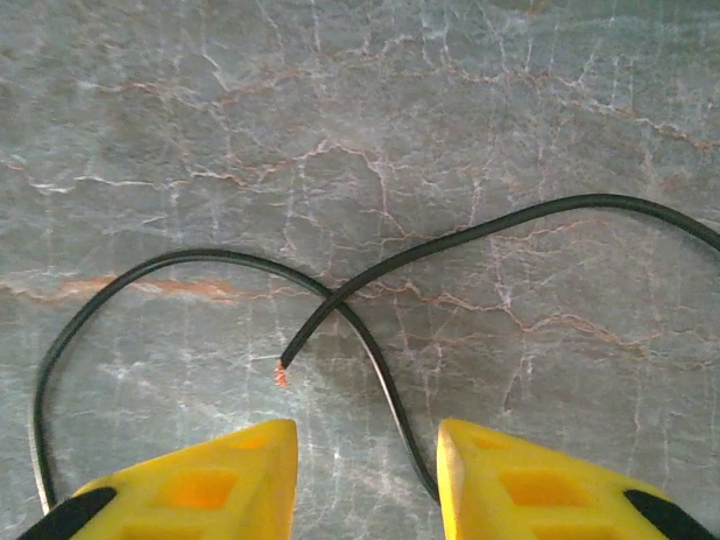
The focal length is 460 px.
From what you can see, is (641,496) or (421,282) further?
(421,282)

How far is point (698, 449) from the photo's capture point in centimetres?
11.7

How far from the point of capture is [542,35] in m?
0.114

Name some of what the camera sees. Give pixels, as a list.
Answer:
- black cable (456, 238)

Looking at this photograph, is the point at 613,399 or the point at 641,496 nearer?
the point at 641,496

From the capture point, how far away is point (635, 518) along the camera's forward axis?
5.7 cm

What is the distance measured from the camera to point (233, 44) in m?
0.123

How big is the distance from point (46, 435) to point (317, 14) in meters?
0.145

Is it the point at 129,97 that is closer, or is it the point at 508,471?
the point at 508,471

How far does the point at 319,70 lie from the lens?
12.1cm

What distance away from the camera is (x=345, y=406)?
0.416ft

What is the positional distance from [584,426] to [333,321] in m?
0.073

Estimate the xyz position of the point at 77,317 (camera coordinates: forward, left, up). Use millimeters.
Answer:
(129, 80, -13)

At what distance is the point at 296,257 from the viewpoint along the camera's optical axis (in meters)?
0.125

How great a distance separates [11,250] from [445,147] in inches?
5.07

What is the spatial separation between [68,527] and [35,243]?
0.105 meters

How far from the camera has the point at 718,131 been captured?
111 millimetres

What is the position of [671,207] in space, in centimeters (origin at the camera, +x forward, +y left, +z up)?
(11.3, -7.9, 1.6)
